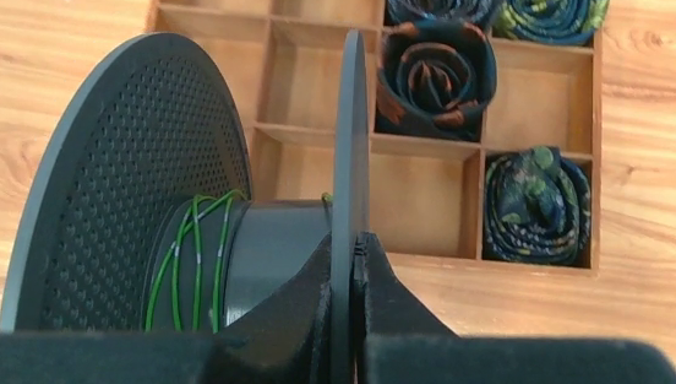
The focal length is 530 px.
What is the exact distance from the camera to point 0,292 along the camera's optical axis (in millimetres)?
415

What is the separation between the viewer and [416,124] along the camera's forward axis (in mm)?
361

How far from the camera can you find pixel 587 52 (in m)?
0.39

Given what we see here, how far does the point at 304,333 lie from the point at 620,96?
0.45 m

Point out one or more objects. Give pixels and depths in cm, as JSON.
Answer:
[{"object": "big black spool", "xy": [136, 180], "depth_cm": 14.9}, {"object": "wooden divided tray", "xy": [424, 203], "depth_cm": 41.9}]

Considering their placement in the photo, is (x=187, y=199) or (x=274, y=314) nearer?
(x=274, y=314)

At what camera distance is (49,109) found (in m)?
0.44

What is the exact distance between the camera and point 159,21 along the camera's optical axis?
404 millimetres

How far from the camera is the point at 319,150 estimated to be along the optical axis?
0.43 m

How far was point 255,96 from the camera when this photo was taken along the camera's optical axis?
0.43 meters

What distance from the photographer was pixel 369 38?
0.41 m

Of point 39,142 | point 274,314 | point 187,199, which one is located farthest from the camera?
point 39,142

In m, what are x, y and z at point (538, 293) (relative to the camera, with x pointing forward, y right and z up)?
(0.410, 0.159, -0.081)

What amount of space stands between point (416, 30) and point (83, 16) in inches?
11.08

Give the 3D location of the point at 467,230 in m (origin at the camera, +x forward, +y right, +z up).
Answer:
(0.400, 0.100, -0.029)

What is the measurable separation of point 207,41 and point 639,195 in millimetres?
382

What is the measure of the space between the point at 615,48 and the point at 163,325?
0.44 meters

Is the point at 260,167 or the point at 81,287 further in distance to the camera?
the point at 260,167
